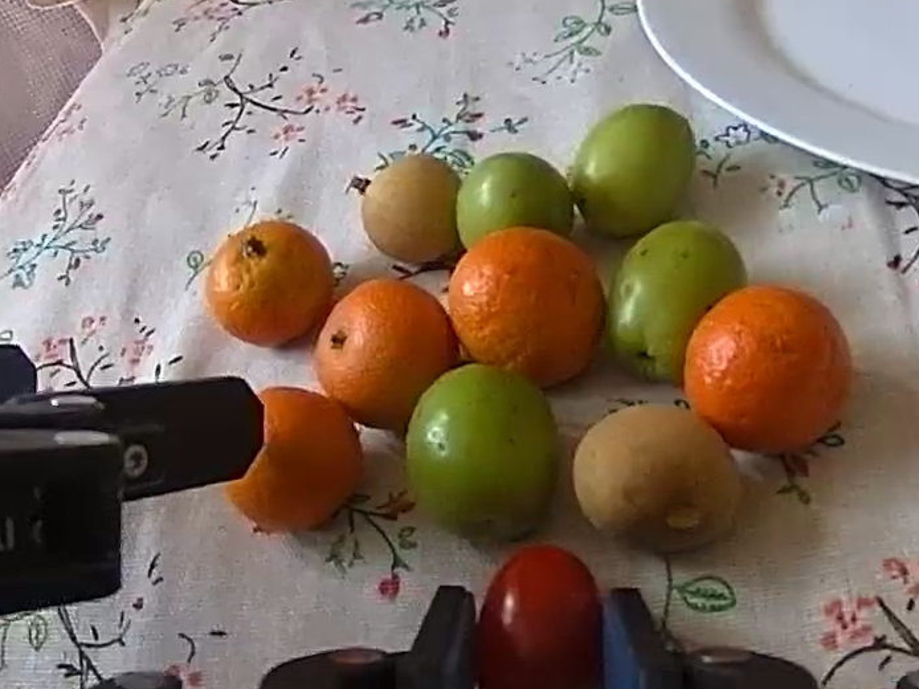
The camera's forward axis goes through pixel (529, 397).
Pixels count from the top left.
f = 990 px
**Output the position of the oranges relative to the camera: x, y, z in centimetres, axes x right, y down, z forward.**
(-0.1, -1.4, 19.3)

